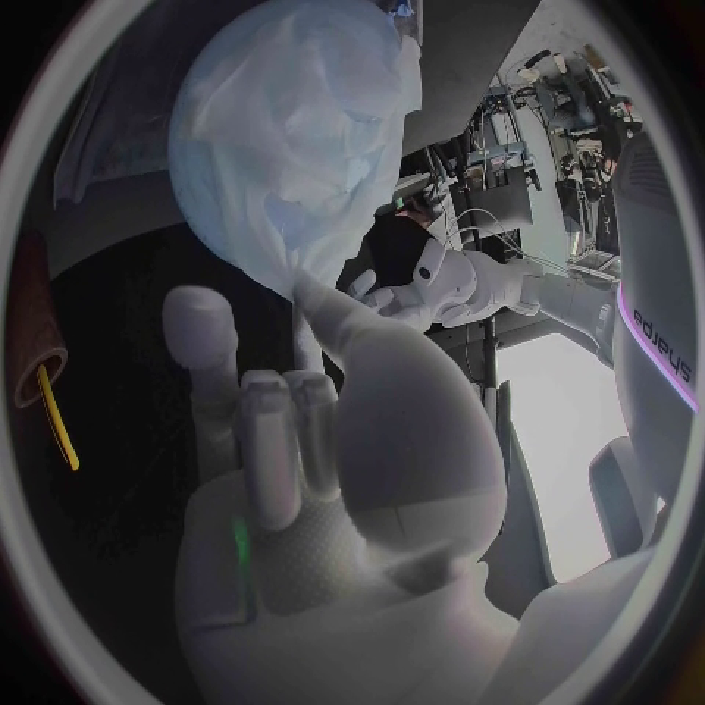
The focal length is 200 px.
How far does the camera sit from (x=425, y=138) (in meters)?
0.437

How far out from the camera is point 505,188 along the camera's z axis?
35.37 inches

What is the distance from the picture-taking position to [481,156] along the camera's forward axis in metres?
0.830

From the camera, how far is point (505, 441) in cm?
43.0

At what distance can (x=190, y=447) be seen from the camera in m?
0.440
